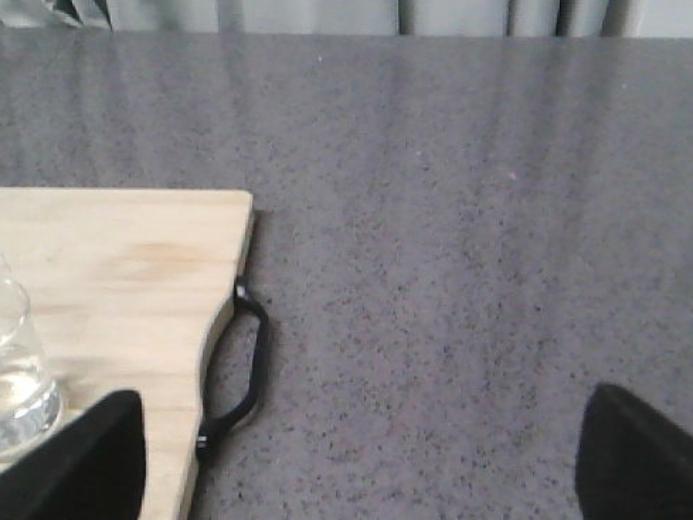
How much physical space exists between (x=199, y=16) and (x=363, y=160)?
32.2 centimetres

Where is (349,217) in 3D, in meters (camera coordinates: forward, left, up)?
(0.449, -0.002, 0.028)

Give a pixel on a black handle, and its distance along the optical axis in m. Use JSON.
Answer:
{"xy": [237, 370], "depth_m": 0.346}

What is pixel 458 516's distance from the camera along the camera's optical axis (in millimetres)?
282

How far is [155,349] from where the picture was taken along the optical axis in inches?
13.17

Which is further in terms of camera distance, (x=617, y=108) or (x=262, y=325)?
(x=617, y=108)

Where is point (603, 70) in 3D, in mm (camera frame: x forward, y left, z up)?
(630, -236, 175)

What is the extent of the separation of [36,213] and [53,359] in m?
0.130

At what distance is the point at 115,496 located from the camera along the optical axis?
104 mm

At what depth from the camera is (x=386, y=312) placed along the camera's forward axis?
377 millimetres

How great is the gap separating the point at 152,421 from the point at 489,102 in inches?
15.69

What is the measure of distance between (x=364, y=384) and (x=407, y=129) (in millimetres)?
266

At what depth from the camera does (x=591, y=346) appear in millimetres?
354

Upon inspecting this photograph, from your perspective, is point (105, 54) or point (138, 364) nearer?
point (138, 364)

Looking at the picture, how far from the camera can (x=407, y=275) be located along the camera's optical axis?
40.2 centimetres

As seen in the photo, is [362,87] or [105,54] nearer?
[362,87]

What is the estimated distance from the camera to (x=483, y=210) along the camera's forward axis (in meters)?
0.453

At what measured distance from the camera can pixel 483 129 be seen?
54.2cm
